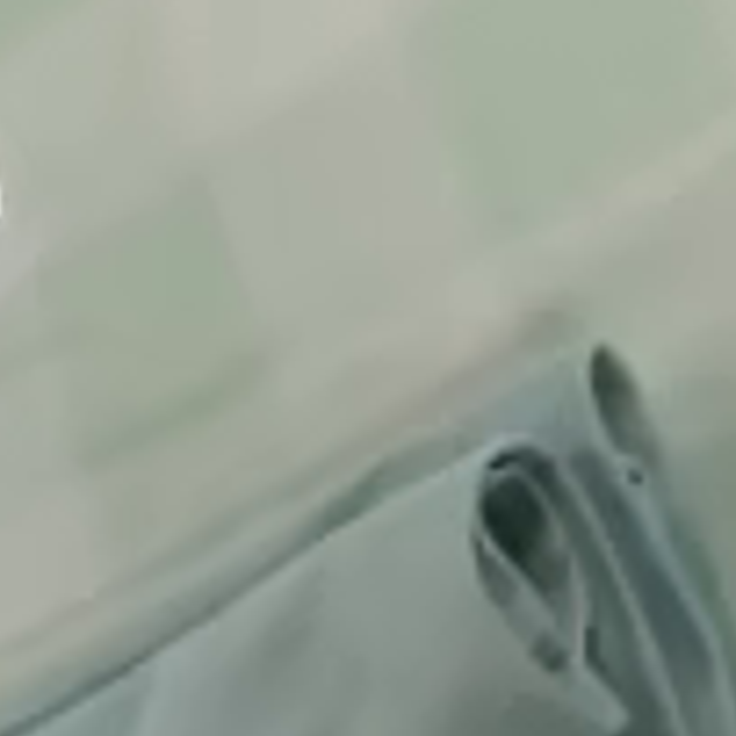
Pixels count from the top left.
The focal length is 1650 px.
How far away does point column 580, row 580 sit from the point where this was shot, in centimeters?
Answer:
21.4 centimeters
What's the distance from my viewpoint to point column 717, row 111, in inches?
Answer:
8.9 inches
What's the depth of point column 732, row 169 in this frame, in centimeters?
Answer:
22.3 centimeters
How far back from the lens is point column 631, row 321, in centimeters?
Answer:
22.8 centimeters
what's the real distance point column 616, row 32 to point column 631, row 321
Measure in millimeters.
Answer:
40 millimeters
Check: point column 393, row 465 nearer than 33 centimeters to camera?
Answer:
Yes
